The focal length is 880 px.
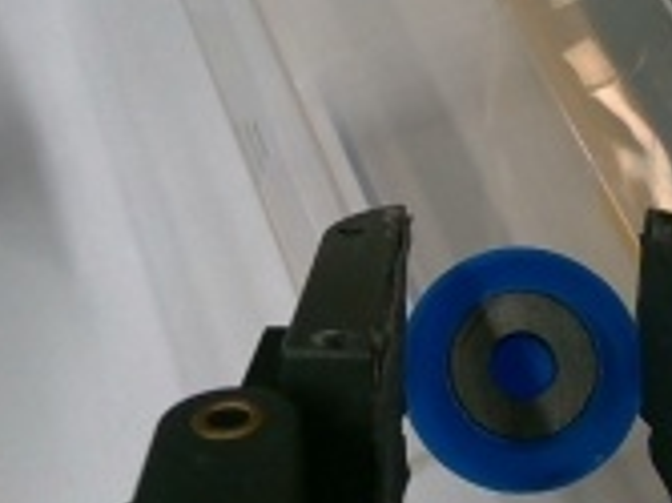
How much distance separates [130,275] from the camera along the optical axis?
0.25 m

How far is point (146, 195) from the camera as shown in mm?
260

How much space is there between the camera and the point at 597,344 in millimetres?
83

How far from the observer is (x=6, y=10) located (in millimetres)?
287

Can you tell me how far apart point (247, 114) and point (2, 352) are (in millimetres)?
132

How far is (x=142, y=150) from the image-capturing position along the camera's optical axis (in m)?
0.27

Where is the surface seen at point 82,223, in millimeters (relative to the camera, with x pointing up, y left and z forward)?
(8, 71, 258)

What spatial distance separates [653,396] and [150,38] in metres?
0.23

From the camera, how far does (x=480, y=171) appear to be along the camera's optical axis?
25.3 centimetres

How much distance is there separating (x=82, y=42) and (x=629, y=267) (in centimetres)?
18.0

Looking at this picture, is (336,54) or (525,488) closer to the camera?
(525,488)

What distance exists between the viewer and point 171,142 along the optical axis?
265mm

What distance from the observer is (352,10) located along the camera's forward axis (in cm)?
22.7

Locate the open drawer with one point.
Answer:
[392, 110]

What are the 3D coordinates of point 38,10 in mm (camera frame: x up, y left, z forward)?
(77, 93, 286)

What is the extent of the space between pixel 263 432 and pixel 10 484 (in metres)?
0.19
